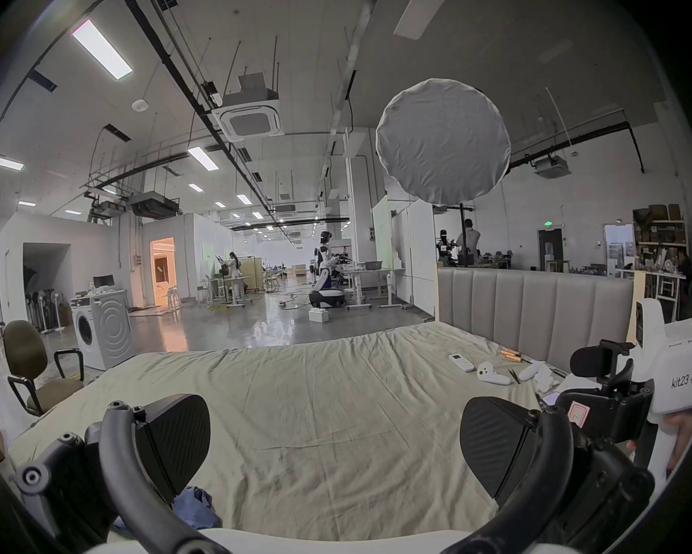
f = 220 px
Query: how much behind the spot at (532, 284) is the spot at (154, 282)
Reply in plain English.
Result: The spot at (154, 282) sits 487 cm further back.
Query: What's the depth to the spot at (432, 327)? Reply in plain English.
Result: Its depth is about 126 cm.
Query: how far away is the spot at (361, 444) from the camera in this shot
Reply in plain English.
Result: It's 44 cm away.
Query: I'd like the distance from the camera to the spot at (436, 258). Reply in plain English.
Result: I'd say 287 cm.
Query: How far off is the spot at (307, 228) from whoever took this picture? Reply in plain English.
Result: The depth is 761 cm.
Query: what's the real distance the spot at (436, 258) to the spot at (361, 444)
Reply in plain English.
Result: About 278 cm, straight-line.
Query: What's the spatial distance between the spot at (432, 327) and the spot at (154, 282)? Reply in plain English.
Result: I get 797 cm.
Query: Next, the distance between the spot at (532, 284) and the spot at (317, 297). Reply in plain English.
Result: Roughly 389 cm in a straight line.
